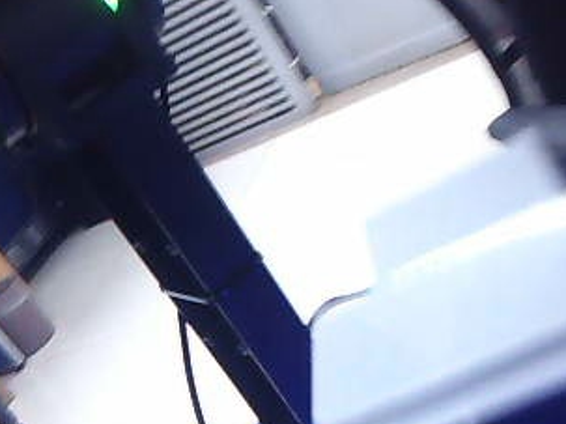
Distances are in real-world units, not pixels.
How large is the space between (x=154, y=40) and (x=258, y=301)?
0.403 feet

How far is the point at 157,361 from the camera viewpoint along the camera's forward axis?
8.584 ft

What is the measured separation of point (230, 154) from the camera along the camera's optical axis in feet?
12.419

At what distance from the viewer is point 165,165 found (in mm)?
358

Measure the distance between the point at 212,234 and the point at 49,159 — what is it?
0.074 meters

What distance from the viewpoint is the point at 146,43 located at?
353 mm

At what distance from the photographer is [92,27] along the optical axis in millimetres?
340

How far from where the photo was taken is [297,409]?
396 mm

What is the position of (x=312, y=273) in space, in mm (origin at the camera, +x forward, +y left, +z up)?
(2397, -85, -175)

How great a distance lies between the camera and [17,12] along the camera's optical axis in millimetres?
329

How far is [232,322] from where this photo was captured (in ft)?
1.232

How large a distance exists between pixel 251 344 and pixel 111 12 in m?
0.154

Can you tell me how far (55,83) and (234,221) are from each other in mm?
98

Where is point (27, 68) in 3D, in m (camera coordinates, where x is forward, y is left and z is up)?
(0.327, 0.097, 0.055)

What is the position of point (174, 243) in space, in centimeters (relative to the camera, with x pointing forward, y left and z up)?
(36.2, 4.6, -1.3)

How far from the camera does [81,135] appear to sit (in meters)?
0.338
